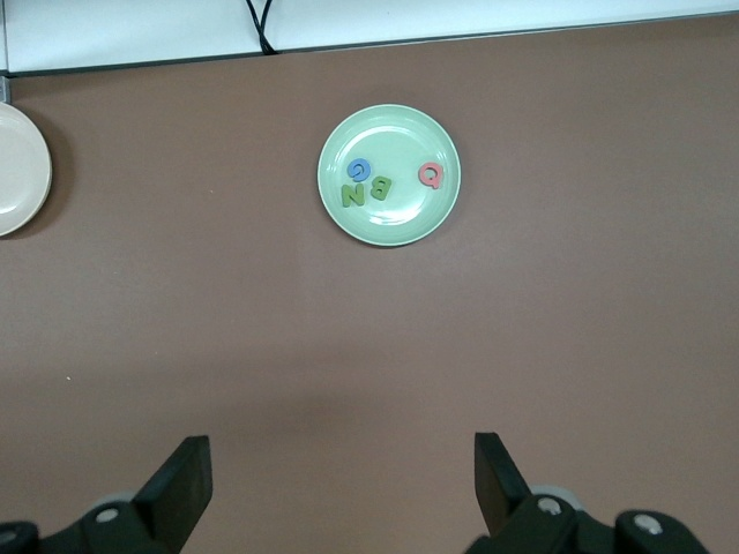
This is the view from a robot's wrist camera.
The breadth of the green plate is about 19.6cm.
